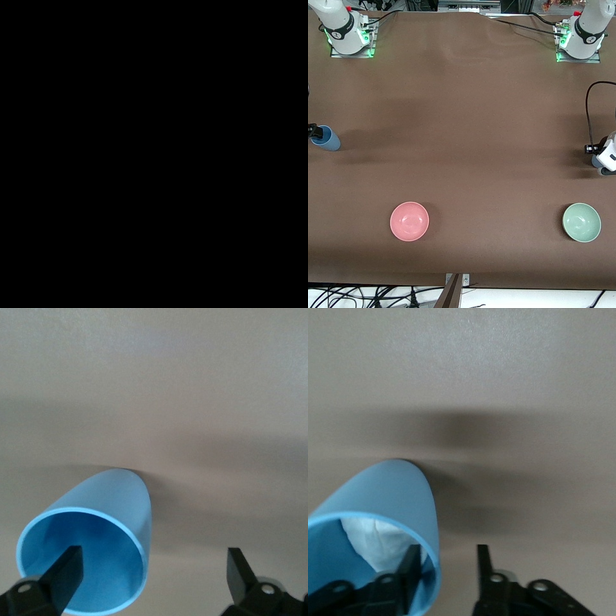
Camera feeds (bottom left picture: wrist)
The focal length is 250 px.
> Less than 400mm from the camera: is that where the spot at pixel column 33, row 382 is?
Yes.
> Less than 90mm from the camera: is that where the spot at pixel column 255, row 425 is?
No.
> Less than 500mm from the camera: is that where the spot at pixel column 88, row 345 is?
Yes.
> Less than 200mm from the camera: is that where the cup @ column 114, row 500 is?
Yes.
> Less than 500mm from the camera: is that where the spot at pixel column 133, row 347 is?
Yes.
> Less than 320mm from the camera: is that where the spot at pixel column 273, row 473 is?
Yes.
